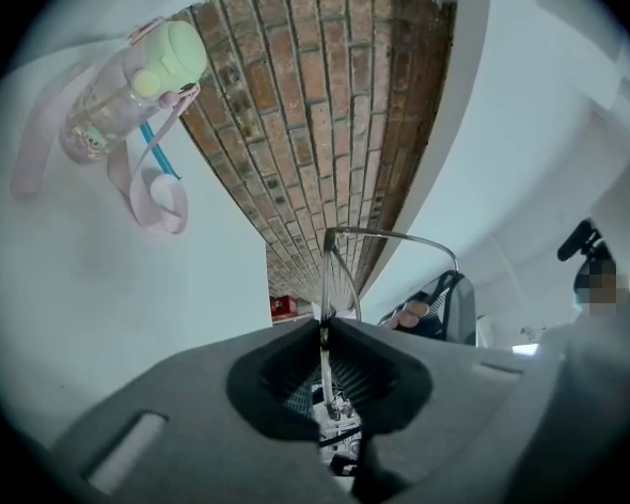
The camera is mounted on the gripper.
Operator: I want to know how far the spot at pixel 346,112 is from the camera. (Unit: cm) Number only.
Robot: 34.3
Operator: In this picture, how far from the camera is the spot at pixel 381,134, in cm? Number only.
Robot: 41.1
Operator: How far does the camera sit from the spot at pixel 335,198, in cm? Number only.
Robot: 63.8
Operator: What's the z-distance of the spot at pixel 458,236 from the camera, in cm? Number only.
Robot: 91.3
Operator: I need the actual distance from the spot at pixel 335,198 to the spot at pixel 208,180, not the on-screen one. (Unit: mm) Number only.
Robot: 461
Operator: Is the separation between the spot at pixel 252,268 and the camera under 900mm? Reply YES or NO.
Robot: YES
